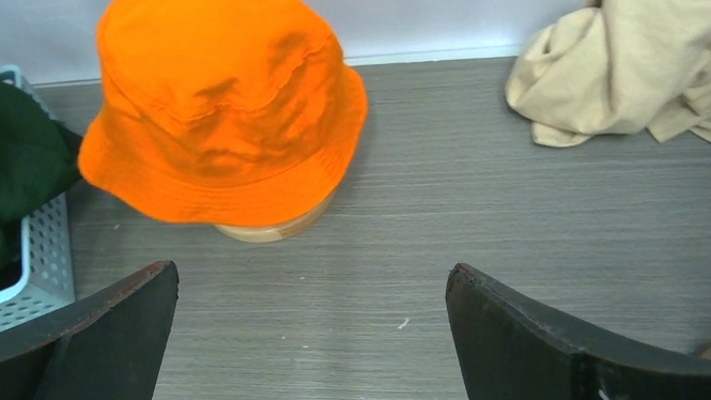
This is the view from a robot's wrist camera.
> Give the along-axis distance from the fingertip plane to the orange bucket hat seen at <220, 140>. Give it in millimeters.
168 millimeters
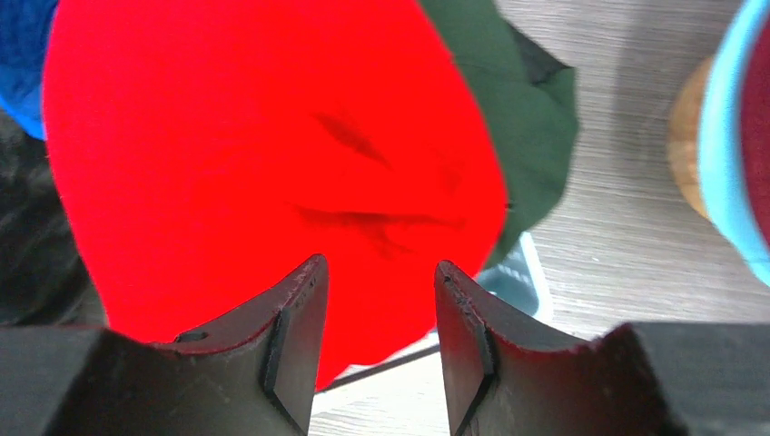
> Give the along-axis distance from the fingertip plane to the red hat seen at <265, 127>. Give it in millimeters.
62 millimeters
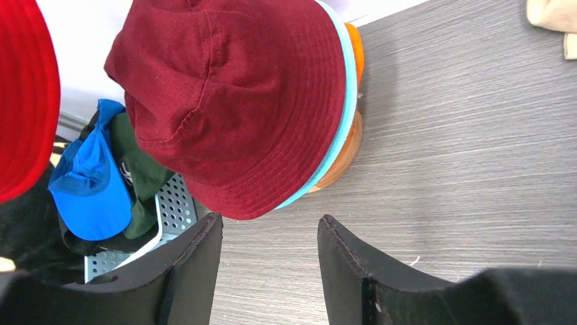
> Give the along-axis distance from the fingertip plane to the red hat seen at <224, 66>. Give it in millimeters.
134 millimeters
